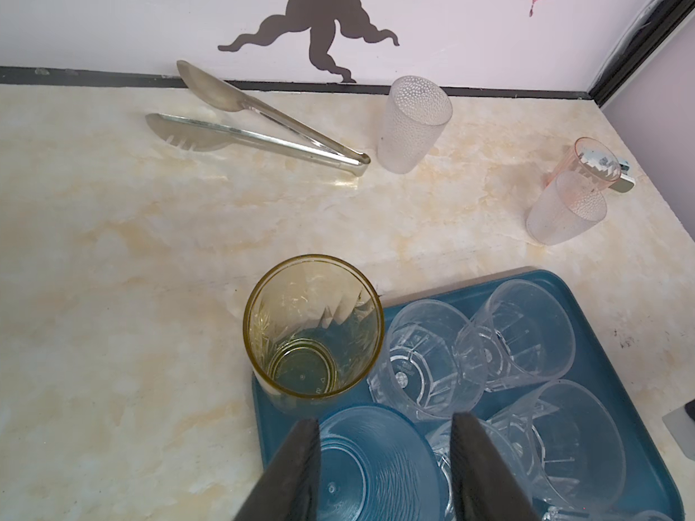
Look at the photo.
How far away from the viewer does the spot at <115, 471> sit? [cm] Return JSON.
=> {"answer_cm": 29.9}
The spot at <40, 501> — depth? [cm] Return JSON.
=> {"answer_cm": 28.5}
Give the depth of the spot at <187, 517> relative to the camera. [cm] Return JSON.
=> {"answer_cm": 29.6}
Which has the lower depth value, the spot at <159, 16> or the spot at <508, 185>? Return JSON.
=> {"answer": "spot at <159, 16>"}
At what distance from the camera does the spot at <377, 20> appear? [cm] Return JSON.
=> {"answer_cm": 49.6}
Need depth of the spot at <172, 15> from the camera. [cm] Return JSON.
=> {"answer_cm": 43.4}
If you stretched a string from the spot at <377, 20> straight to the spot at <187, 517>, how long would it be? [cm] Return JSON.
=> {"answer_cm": 54.6}
